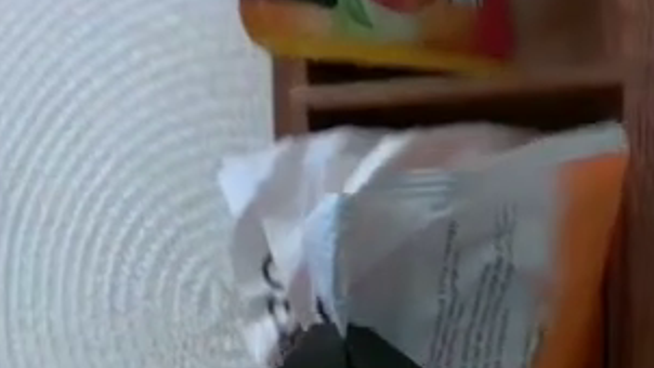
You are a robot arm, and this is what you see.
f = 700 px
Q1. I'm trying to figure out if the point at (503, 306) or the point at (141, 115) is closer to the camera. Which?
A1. the point at (503, 306)

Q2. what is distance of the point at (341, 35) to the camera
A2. ~156 mm

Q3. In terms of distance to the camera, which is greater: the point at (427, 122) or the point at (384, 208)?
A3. the point at (427, 122)

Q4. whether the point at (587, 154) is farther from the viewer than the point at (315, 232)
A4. yes

